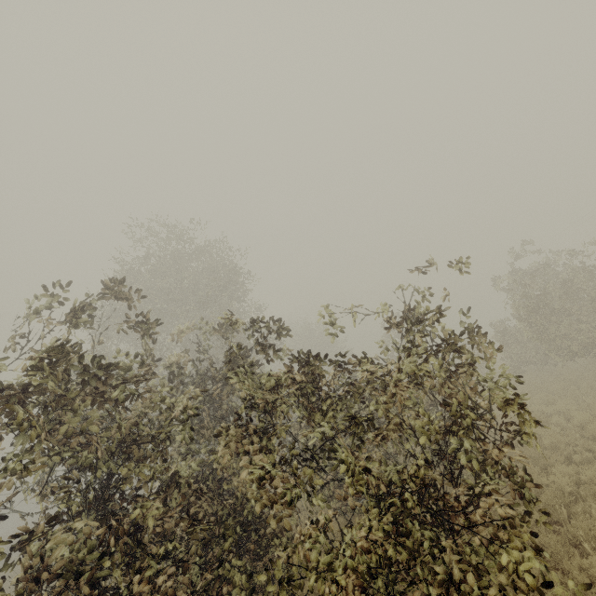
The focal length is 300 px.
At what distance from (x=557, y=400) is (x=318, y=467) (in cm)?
1413

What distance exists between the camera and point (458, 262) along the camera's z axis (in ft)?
16.7

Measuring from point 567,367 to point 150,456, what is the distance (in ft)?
69.2

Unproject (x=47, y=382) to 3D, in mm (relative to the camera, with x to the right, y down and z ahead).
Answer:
(-3219, 1085, 3836)

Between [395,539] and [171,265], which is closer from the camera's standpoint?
[395,539]

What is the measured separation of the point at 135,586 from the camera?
12.7ft

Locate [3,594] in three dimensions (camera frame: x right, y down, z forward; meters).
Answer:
(-3.29, 3.31, 3.33)

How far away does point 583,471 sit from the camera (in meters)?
7.24

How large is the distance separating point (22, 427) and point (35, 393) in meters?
0.92

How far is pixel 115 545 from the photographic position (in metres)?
4.21

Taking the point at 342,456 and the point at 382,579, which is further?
the point at 382,579

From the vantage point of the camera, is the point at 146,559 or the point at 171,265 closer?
the point at 146,559

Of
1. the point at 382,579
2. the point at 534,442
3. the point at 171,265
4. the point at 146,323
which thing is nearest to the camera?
the point at 382,579

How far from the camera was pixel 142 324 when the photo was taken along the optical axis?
5680mm

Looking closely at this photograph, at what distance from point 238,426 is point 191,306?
1343 centimetres

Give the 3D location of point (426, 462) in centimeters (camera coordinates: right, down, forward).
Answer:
(173, 220, 399)

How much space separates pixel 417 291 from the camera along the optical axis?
19.0 ft

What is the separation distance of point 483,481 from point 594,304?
51.6 feet

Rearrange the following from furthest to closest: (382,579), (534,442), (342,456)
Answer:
1. (534,442)
2. (382,579)
3. (342,456)

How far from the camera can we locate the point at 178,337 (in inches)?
339

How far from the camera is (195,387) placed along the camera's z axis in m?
8.13

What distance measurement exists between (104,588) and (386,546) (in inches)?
152

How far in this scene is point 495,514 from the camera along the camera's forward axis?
7.09m
